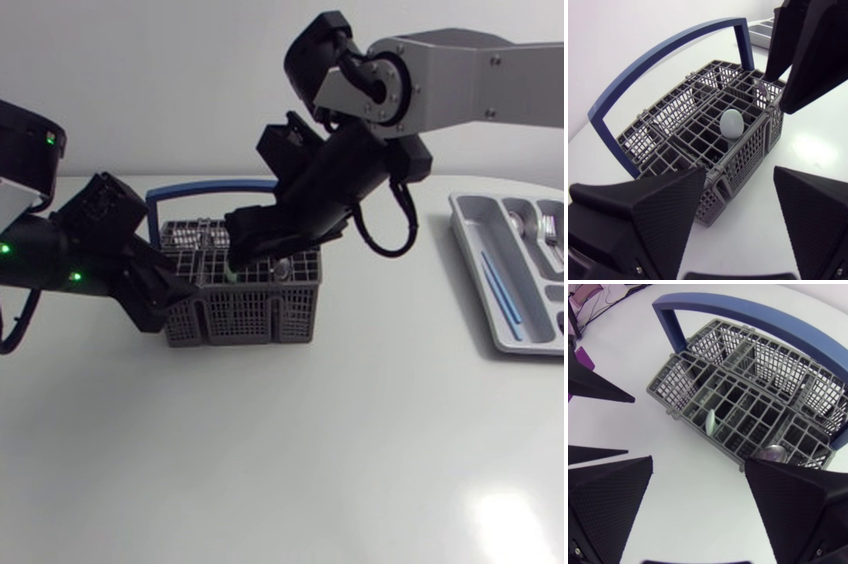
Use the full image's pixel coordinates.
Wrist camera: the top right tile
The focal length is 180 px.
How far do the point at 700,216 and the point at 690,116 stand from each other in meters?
0.125

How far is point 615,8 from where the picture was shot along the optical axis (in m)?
0.373

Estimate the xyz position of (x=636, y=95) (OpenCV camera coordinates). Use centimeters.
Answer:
(-22.4, -12.9, 50.3)

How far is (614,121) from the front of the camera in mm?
458

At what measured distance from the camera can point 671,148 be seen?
19.5 cm

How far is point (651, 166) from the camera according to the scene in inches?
7.24

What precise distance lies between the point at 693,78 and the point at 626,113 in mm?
285

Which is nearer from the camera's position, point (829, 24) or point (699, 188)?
point (829, 24)

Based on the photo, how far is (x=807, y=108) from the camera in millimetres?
326

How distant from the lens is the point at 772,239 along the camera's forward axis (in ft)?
0.695

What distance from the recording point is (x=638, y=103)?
0.476 metres

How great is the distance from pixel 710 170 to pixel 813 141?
0.221m

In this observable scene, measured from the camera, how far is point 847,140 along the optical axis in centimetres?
26.0

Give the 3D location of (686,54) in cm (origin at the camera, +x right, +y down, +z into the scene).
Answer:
(-8.8, -30.8, 59.3)

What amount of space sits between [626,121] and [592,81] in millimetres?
209

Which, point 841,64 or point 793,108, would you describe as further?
point 793,108

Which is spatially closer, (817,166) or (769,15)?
(817,166)
